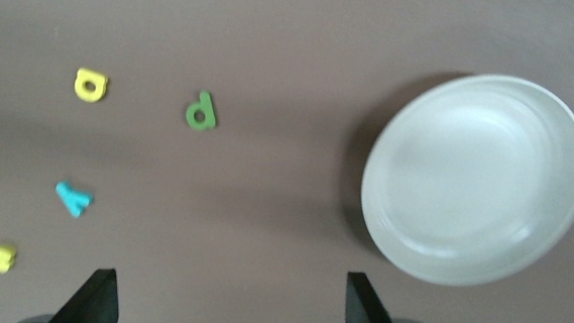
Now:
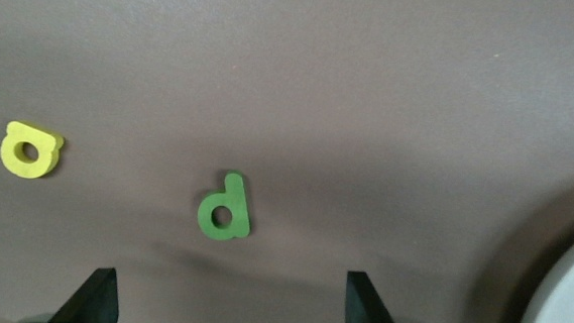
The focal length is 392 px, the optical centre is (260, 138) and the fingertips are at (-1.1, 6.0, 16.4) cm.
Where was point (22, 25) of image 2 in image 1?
[80, 14]
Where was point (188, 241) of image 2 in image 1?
[181, 131]
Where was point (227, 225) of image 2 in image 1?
[203, 121]
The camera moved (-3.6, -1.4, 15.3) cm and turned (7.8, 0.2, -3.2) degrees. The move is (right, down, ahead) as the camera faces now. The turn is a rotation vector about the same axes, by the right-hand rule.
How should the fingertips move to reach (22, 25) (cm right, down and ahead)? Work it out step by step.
In image 1: (80, 14)
Lens distortion: small
With the camera's turn undone = (80, 14) rotated by (-7.8, -0.2, 3.2) degrees = (90, 61)
Disparity in x = 90 - 22 = 68 px
Pixels from centre = 90 - 260 = -170 px
Depth = (focal length * move right - pixels from centre * move ahead) / disparity = (392 * (-3.6) - (-170) * 15.3) / 68 = (-1411.2 - (-2601)) / 68 = 1189.8 / 68 = 17.5 cm
Right of the camera ~ -10.8 cm
Down from the camera ~ -5.1 cm
Offset = (right, down, depth) - fingertips = (-10.8, -5.1, 17.5) - (-1.1, 6.0, 16.4) = (-9.7, -11.1, 1.1) cm
If I closed now, would that point be between the fingertips? no
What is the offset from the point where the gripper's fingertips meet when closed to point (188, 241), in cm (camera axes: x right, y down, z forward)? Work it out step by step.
In image 1: (181, 131)
Lens distortion: small
With the camera's turn undone = (181, 131) rotated by (-7.8, -0.2, 3.2) degrees = (178, 180)
Disparity in y = 180 - 241 = -61 px
Pixels from centre = 180 - 138 = 42 px
Depth = (focal length * move down - pixels from centre * move ahead) / disparity = (392 * (-1.4) - 42 * 15.3) / (-61) = (-548.8 - 642.6) / (-61) = -1191.4 / (-61) = 19.5 cm
Right of the camera = (x - centre x) * depth / focal length = (188 - 260) * 19.5 / 392 = -3.6 cm
Down from the camera = (y - centre y) * depth / focal length = (241 - 138) * 19.5 / 392 = 5.1 cm
Offset = (right, down, depth) - fingertips = (-3.6, 5.1, 19.5) - (-1.1, 6.0, 16.4) = (-2.5, -0.9, 3.1) cm
If I closed now, would that point be between the fingertips? no
